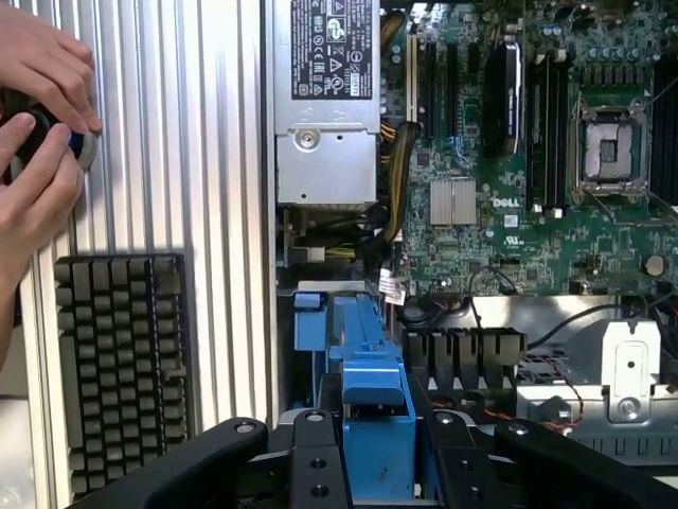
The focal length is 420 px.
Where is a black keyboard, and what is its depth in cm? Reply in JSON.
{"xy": [121, 302], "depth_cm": 40.6}
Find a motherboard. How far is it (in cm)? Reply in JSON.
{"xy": [542, 101], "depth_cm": 39.5}
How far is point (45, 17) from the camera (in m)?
0.425
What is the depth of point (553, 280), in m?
0.419
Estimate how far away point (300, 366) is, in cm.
32.9
